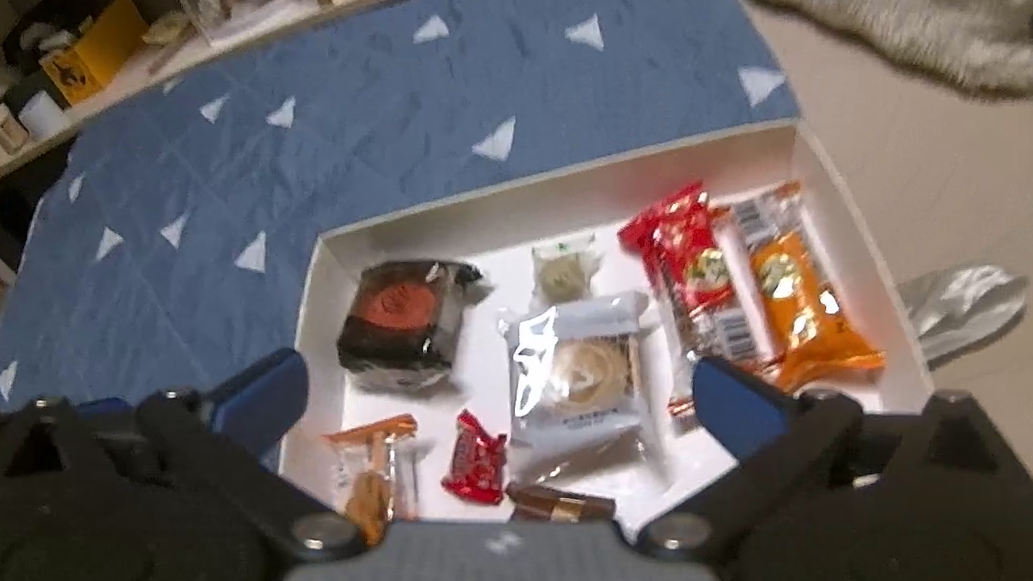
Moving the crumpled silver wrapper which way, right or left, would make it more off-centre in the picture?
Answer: right
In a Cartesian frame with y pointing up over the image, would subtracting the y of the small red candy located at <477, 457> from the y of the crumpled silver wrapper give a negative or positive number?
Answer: positive
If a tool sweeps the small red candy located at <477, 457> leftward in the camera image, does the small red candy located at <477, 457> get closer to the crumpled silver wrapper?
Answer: no
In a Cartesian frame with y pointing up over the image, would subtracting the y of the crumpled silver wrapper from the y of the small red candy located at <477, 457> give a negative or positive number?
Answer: negative
